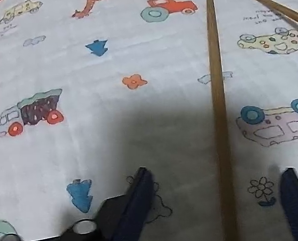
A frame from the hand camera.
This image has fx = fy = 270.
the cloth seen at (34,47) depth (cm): 20.4
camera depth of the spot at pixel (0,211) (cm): 13.3
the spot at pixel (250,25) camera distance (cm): 18.7
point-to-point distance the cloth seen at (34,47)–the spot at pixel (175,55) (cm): 11.5
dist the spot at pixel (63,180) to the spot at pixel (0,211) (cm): 4.5
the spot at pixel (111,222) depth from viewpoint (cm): 8.6
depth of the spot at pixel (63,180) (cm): 13.9
